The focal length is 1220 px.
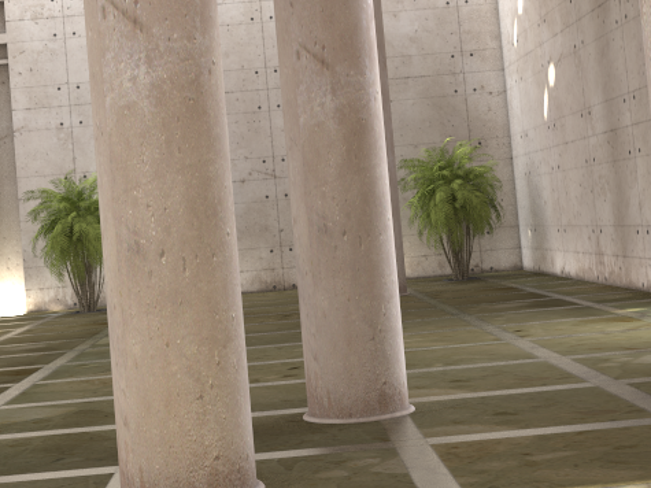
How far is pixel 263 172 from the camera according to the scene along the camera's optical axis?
93.5 ft

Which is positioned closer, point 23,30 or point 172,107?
point 172,107

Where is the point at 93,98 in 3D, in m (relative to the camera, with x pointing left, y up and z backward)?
(1.36, 0.85, -7.05)

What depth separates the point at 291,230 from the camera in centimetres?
2855

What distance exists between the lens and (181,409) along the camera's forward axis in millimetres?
6872

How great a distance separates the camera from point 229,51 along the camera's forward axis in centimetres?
2841

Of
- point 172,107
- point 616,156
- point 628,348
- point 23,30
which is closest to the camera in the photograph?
point 172,107

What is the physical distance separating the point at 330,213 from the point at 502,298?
11.7m

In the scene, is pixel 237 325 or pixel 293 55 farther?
pixel 293 55

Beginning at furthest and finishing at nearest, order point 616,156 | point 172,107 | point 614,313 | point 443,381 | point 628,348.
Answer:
1. point 616,156
2. point 614,313
3. point 628,348
4. point 443,381
5. point 172,107

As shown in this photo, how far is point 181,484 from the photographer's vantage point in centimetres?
688

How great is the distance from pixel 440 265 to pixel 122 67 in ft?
73.0

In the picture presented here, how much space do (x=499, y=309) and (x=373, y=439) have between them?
1013 cm

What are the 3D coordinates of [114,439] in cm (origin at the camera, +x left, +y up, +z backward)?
(163, -150, -948)

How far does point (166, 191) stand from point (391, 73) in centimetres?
2220

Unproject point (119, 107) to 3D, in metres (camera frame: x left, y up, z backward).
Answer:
(1.17, 0.78, -6.88)

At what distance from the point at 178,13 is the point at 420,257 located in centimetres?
2208

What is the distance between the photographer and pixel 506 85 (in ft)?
94.0

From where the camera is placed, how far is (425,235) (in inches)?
1129

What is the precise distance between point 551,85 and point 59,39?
38.1ft

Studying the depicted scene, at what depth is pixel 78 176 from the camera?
2829 centimetres

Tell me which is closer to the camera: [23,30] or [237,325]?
[237,325]

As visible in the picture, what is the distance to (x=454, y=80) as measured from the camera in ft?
94.1
